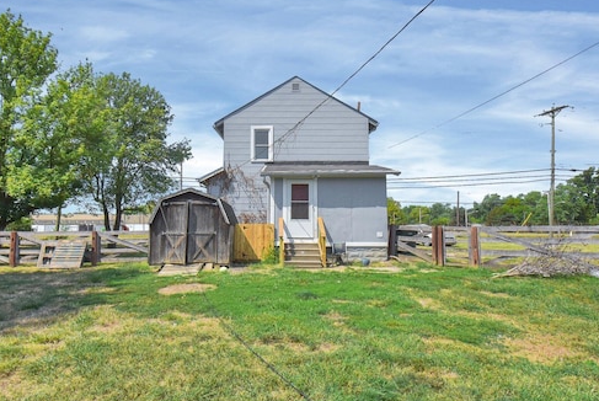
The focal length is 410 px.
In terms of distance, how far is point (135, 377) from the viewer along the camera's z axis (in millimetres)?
3624

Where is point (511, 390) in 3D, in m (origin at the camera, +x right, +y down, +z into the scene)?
(1.78, 1.61, 3.53)

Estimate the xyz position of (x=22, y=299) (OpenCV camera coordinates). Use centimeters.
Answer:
(-535, 191, 750)

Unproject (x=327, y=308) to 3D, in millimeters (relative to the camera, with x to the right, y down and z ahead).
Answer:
(440, 1720, 6501)

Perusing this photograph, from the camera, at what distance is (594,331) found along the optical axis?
5.40m

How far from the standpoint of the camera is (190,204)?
1351 cm

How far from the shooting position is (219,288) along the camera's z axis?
8.71 metres

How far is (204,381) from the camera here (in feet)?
11.7

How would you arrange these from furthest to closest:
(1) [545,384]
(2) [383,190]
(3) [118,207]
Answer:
(3) [118,207] > (2) [383,190] > (1) [545,384]

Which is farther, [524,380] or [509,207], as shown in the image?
[509,207]

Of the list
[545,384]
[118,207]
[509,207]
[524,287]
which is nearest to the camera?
[545,384]

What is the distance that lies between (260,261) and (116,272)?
15.6ft

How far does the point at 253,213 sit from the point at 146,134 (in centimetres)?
1571

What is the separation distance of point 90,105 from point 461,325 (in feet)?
53.2

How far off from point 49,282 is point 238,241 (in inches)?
244

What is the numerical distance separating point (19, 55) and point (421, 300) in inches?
675

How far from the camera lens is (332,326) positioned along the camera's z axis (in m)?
5.45

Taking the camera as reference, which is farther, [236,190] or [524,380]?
[236,190]

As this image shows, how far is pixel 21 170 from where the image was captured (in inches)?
548

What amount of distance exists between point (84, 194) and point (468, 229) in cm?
2316

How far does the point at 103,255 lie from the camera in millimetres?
14127

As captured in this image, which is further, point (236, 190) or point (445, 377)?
point (236, 190)

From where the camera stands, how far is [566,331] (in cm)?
542
